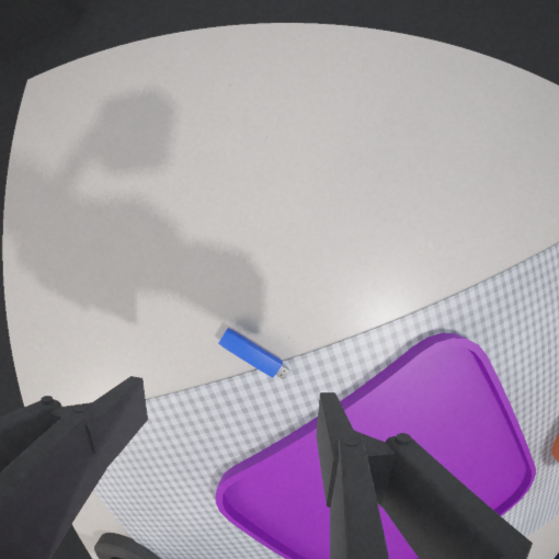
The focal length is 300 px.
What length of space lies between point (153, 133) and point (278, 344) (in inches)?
6.71

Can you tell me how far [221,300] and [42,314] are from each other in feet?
0.542

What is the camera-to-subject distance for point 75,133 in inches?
7.38

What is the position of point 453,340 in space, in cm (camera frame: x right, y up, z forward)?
(11.3, -4.0, 17.4)

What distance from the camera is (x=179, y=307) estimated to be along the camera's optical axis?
0.196 m

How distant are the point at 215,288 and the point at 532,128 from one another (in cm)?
28.6

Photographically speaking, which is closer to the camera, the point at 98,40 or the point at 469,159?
the point at 469,159

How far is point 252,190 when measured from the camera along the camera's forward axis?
0.187 m

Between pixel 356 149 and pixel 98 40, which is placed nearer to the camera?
pixel 356 149

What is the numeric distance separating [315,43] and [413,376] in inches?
9.78

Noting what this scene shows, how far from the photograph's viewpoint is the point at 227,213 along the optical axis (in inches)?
7.44

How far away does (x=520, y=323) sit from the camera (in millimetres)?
185

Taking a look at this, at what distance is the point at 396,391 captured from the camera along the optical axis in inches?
7.49

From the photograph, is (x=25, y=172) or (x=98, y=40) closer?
(x=25, y=172)

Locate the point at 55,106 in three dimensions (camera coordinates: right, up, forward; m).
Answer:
(-0.198, 0.150, 0.186)

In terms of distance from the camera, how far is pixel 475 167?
0.583 ft

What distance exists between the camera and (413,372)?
188mm
